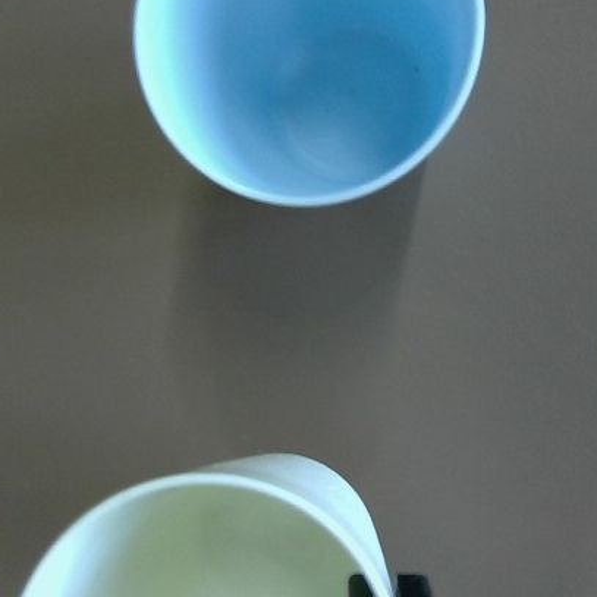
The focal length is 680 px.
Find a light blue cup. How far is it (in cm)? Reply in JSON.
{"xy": [310, 24], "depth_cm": 22.2}
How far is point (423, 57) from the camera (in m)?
0.217
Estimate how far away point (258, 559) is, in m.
0.207
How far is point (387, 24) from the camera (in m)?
0.219
